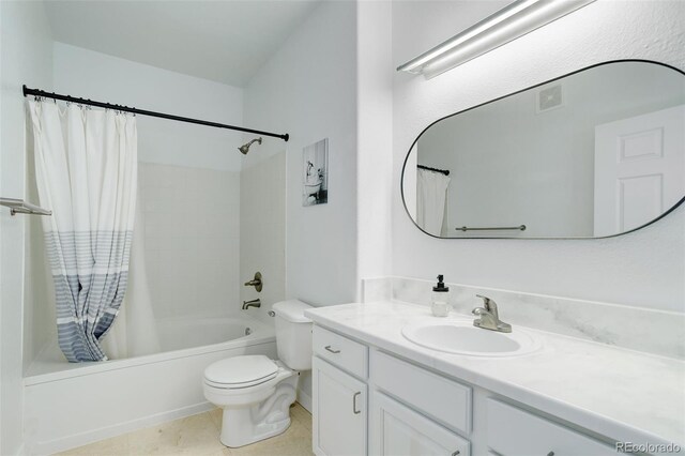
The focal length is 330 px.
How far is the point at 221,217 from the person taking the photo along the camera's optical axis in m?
3.35

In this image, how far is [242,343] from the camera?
2336 millimetres

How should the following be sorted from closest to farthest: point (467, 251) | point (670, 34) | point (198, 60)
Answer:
point (670, 34), point (467, 251), point (198, 60)

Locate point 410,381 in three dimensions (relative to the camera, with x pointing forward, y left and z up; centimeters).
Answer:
(108, -22, -50)

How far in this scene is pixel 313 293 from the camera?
2.21 m

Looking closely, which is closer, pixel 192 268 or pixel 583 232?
pixel 583 232

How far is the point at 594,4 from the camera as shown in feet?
3.87

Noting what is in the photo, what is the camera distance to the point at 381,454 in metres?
1.19

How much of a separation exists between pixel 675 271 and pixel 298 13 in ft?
8.06

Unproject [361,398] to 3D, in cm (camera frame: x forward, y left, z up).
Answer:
(129, -7, -67)

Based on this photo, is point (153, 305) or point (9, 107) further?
point (153, 305)

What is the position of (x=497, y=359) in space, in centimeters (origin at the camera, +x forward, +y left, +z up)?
(97, -45, -38)

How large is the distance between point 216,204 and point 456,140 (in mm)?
2506

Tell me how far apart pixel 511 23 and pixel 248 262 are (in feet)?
8.94

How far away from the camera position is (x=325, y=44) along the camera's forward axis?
2141mm

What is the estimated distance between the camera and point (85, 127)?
78.1 inches

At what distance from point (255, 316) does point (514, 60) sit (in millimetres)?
2716

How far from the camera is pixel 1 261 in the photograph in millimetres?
1386

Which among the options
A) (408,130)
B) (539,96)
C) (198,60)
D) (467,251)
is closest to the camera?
(539,96)

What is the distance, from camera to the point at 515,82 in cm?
142

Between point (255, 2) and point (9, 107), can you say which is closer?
point (9, 107)

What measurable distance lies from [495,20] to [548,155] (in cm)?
58

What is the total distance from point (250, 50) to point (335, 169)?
150 cm
